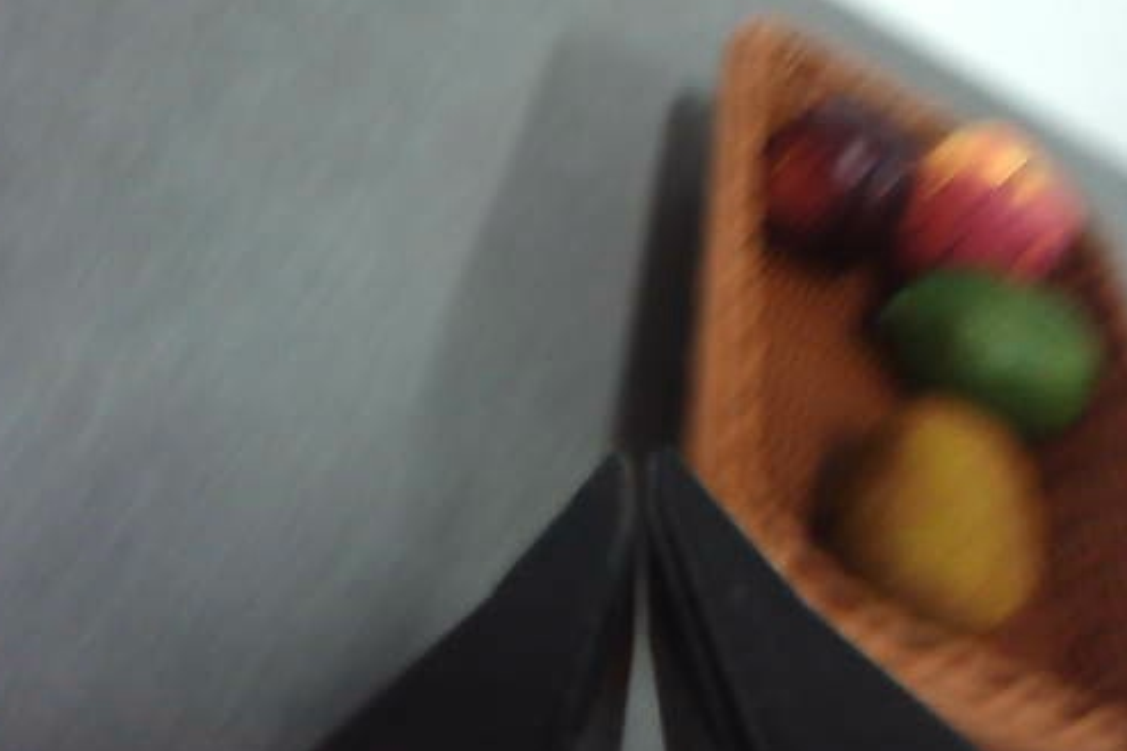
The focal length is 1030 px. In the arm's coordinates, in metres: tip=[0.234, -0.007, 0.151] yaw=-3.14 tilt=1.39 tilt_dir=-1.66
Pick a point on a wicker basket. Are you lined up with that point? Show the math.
Wicker basket: at (1080, 599)
Spot straight below the gripper: below the picture
Offset right in the picture ≈ 0.215 m
Offset up in the picture ≈ 0.138 m
Picture right, in the arm's axes = (cos(yaw), sin(yaw)) = (cos(-3.14), sin(-3.14)) = (-1.000, -0.002)
Picture up, in the arm's axes = (-sin(yaw), cos(yaw)) = (0.002, -1.000)
Move = offset right * picture right + offset up * picture up = 0.215 * (-1.000, -0.002) + 0.138 * (0.002, -1.000) = (-0.215, -0.138) m
New position = tip + move = (0.234, -0.007) + (-0.215, -0.138) = (0.019, -0.145) m
Distance to move = sqrt((-0.215)^2 + (-0.138)^2) = 0.255 m
Lined up (within 0.02 m)? 0.255 >= 0.02, so no
